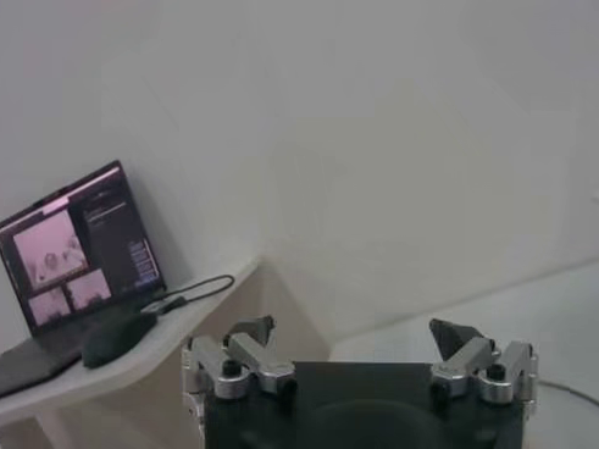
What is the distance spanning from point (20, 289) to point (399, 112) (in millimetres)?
842

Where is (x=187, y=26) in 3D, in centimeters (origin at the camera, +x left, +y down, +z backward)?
(18.2, -32.4, -67.5)

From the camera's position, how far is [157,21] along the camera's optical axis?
0.688 metres

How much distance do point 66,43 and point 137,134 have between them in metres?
0.201

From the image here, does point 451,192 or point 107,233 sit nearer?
point 451,192

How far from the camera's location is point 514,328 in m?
0.516

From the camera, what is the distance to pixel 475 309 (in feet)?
1.984

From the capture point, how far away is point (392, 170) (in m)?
0.628

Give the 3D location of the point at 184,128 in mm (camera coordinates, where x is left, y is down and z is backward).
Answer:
(197, -166, -718)

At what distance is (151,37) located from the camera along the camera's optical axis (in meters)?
0.698

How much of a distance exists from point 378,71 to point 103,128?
509mm

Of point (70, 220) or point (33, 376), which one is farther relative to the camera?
point (70, 220)

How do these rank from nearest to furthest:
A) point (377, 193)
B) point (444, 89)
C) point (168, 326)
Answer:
point (168, 326)
point (444, 89)
point (377, 193)

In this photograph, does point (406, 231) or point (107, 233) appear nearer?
point (406, 231)

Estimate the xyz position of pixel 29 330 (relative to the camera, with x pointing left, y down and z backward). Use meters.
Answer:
(0.564, 0.222, -0.894)

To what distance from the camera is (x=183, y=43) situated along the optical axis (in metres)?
0.683

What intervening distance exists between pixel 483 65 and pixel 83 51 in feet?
2.216

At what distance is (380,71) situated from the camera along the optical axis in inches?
23.62

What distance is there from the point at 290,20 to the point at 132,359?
20.48 inches

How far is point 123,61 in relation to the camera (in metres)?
0.724

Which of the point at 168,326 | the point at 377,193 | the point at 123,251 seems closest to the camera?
the point at 168,326

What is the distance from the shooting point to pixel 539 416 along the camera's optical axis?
374 millimetres

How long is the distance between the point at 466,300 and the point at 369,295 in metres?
0.162
